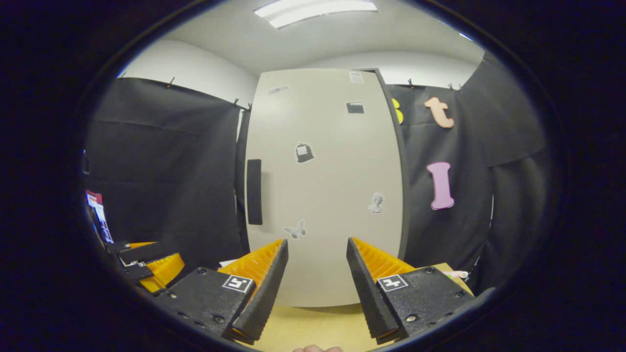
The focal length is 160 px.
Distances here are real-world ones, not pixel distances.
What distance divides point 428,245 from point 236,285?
0.970m

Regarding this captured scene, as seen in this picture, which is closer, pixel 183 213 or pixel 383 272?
pixel 383 272

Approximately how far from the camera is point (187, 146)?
562mm

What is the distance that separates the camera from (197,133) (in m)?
0.606

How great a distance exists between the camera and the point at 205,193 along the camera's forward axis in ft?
2.010

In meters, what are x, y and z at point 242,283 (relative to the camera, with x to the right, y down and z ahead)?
(-0.041, 0.067, 0.064)

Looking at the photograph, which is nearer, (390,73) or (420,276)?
(420,276)

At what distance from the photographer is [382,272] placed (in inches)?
3.29

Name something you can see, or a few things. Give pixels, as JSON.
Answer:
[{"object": "door", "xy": [323, 186]}]

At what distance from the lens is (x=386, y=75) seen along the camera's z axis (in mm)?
946

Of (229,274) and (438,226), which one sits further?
(438,226)

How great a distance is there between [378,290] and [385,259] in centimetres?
3.9

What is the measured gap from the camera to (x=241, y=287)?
6.0cm

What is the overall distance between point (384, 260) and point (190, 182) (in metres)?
0.794

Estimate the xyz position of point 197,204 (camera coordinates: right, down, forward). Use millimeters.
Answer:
(-534, 127, 569)

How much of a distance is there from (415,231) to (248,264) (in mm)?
890

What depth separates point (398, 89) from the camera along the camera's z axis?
0.777 m

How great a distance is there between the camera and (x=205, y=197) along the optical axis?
0.607 meters
